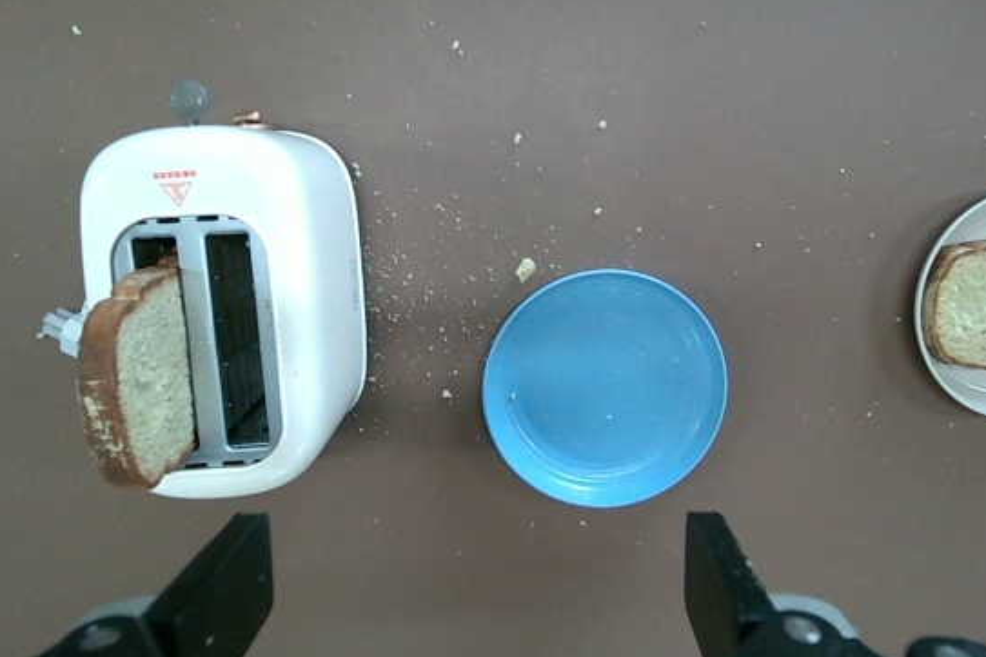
Q: After flipping this image so left swaps with right, is the white toaster on the right or left?
A: right
Q: Turned upside down by a half turn, would the image show the white toaster in its left half?
A: no
